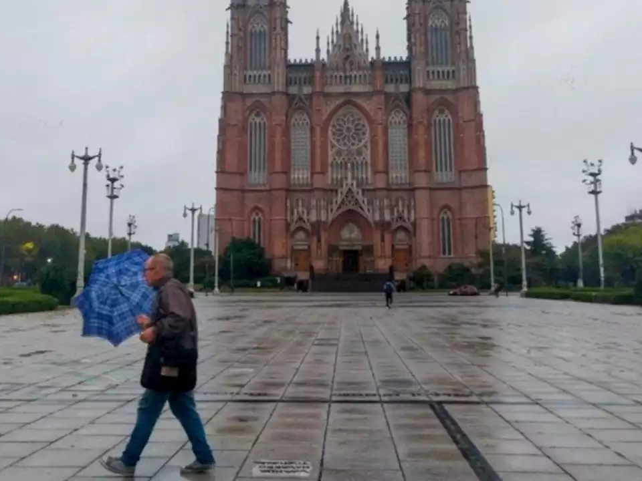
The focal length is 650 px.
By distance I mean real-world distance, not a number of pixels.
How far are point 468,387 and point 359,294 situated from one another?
46.5 m

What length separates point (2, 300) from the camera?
26464 millimetres

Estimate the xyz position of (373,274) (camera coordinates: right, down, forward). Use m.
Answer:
(5.05, 3.32, 62.83)

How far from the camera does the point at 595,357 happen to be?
11687 millimetres

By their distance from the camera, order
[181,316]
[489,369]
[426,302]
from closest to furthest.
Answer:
[181,316] → [489,369] → [426,302]

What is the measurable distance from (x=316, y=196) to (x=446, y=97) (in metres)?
17.5

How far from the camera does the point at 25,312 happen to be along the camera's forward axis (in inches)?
1087

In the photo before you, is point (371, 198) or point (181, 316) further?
point (371, 198)

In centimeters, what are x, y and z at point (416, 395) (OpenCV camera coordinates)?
(116, 187, 789)

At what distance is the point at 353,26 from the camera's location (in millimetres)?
73487

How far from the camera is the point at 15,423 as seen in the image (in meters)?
6.38

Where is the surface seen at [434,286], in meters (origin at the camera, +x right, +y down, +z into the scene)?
(11.07, 4.54, 63.86)

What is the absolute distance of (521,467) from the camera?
191 inches

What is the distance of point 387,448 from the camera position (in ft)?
17.5

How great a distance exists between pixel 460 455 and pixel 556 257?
79.3 m

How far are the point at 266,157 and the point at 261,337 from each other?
54145 millimetres

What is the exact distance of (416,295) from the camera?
52456 mm

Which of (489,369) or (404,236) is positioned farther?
(404,236)

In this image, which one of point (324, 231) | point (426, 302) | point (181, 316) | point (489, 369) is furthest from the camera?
point (324, 231)

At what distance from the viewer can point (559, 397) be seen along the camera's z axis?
774 cm

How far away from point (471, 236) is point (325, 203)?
1535cm

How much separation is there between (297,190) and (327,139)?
21.6ft
